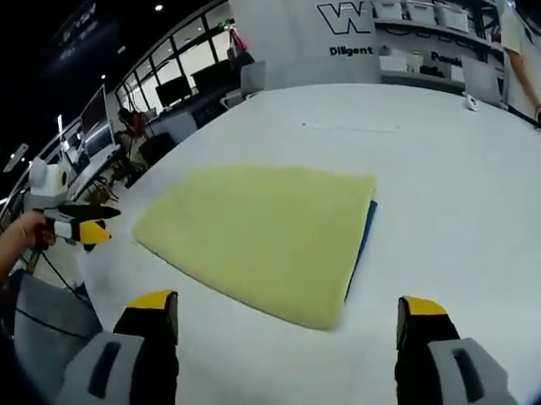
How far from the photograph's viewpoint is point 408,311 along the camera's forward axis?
6.8 cm

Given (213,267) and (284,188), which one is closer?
(213,267)

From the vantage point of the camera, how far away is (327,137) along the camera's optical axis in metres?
0.391

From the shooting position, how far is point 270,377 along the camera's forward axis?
11.7 centimetres

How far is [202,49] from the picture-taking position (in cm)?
284.4

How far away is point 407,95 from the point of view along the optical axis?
550 mm

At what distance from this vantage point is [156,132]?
2278 mm

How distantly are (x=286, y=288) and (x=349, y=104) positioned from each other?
1.895ft

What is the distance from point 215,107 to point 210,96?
0.162m

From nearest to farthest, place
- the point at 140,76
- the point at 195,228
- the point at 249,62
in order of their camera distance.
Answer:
the point at 195,228 → the point at 249,62 → the point at 140,76

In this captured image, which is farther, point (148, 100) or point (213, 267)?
point (148, 100)

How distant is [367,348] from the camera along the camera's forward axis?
0.374 feet

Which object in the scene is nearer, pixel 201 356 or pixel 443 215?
pixel 201 356

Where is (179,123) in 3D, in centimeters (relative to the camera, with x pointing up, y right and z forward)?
(91.3, -106.4, 202.9)

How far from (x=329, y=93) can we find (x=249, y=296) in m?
0.793

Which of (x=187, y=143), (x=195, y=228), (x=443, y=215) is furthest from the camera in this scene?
(x=187, y=143)

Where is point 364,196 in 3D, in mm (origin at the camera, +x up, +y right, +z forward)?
(8, 119, 234)

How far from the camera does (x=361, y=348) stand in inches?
4.57

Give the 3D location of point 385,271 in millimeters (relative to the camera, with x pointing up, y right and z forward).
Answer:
(-66, 109, 159)

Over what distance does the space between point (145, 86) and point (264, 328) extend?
6012mm

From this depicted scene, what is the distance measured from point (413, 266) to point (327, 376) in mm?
129

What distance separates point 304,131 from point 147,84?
5637mm

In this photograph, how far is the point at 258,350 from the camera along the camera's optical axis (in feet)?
0.455
